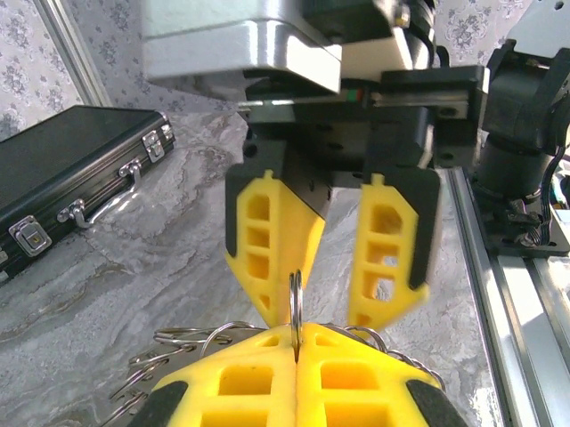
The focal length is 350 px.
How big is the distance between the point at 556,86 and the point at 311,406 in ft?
1.076

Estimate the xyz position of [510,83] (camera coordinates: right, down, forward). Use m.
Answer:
(0.191, -0.113, 0.297)

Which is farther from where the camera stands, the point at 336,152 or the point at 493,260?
the point at 493,260

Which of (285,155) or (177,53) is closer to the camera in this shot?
(177,53)

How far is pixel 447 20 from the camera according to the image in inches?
21.82

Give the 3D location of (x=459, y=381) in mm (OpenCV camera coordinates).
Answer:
(119, 118, 243)

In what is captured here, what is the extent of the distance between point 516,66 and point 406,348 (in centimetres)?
25.6

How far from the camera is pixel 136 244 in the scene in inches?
15.47

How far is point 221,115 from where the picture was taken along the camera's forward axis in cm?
64.7

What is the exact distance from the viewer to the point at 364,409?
5.9 cm

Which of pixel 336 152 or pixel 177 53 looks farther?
pixel 336 152

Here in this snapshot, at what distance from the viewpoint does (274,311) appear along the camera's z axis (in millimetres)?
137

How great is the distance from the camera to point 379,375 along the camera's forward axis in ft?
0.215

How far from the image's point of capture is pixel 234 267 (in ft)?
0.472

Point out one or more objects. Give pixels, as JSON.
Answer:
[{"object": "keyring", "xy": [296, 298]}]

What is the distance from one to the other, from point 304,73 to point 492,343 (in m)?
0.270

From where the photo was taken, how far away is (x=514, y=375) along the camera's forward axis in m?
0.243

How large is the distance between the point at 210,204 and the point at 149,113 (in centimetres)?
18.8
